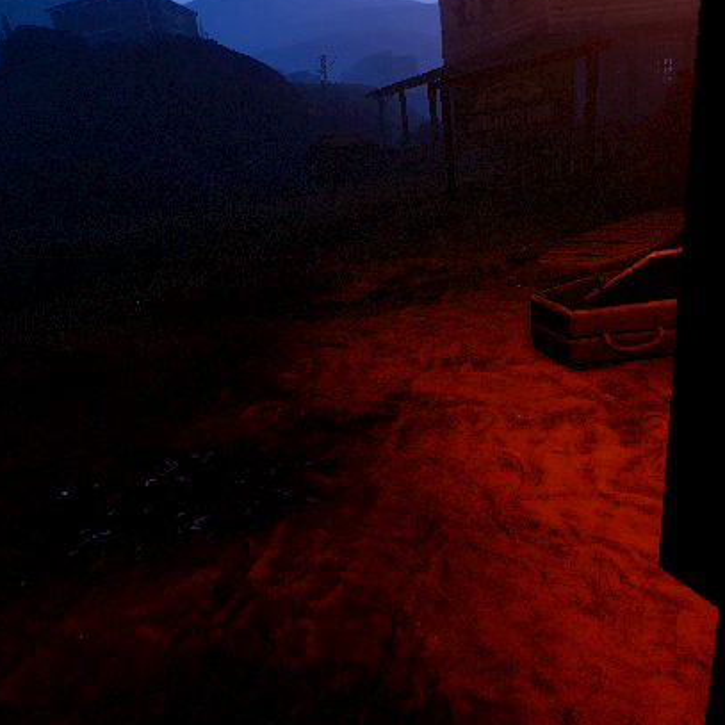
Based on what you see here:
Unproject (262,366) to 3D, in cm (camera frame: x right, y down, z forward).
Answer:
(-75, 3, 421)

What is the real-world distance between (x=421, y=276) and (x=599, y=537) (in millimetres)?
4048

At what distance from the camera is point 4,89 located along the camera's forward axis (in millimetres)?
28201

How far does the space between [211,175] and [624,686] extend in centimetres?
2780

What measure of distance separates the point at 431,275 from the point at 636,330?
2.75 meters

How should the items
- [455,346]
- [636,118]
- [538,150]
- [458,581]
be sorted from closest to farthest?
[458,581]
[455,346]
[538,150]
[636,118]

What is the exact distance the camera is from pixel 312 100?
122 ft

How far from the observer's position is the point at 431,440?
285cm

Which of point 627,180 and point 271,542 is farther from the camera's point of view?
point 627,180

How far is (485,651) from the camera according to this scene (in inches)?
65.7

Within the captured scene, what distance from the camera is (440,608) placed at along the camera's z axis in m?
1.84

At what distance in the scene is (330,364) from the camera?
4025mm

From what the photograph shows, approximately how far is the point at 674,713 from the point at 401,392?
7.24 feet

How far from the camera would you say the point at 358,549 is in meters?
2.14

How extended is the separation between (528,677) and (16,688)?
5.09 feet

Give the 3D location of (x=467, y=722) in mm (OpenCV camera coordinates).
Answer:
(270, 932, 1473)

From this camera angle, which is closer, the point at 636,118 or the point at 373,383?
the point at 373,383

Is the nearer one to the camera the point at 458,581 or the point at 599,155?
the point at 458,581

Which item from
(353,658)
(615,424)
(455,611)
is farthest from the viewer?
(615,424)

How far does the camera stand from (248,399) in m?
3.63

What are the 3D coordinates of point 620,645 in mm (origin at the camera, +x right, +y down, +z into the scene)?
(731, 807, 1644)

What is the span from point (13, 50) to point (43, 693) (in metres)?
40.5

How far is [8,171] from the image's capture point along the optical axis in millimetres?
21712
